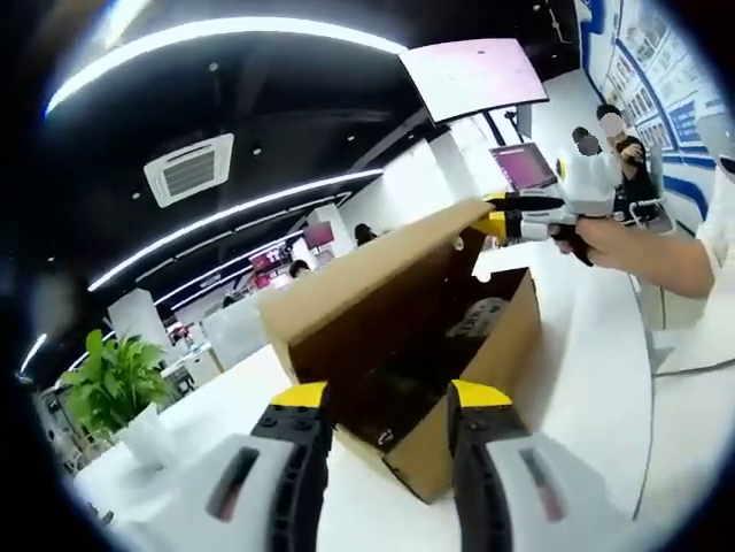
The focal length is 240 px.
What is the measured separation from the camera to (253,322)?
1038 millimetres

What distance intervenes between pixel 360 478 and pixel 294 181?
450.5 cm

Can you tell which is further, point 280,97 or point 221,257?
point 221,257

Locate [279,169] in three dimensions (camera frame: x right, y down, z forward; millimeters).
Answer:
(-1622, -1679, 3195)

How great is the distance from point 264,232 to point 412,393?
5.697 meters

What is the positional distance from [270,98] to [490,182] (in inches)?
158.22

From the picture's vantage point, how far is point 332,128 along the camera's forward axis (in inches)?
113.41

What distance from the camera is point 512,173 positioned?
763 millimetres

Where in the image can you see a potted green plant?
[109, 385]

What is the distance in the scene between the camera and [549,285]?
391 mm

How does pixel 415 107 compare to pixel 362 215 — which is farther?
pixel 362 215

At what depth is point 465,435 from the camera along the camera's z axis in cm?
6.6

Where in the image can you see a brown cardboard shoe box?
(482,380)

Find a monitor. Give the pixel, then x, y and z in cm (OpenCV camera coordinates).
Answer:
(523, 167), at (55.6, -45.0, 78.5)

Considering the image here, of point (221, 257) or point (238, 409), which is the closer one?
point (238, 409)

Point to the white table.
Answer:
(597, 391)

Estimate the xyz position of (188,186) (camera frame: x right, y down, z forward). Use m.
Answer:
(-2.189, -1.026, 1.881)

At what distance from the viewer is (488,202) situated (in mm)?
292

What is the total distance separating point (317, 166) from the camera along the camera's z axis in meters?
3.813

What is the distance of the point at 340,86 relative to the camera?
2.084 metres

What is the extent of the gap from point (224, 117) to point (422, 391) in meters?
2.642
